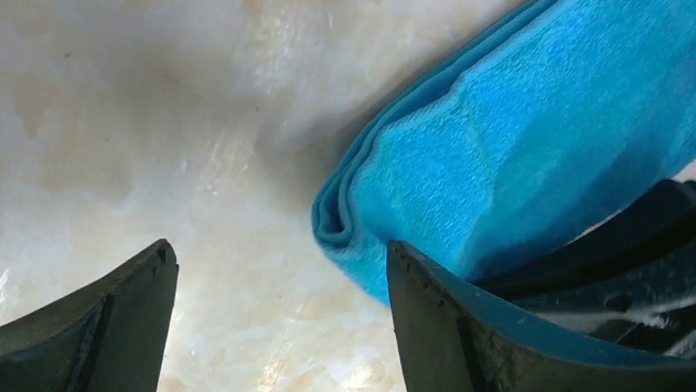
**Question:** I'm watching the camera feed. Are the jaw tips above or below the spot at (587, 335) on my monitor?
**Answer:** above

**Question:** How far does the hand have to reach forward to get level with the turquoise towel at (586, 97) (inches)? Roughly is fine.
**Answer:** 3

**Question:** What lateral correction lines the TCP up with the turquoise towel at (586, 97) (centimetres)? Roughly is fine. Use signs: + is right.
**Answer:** 13

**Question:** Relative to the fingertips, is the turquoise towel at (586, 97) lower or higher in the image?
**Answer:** higher

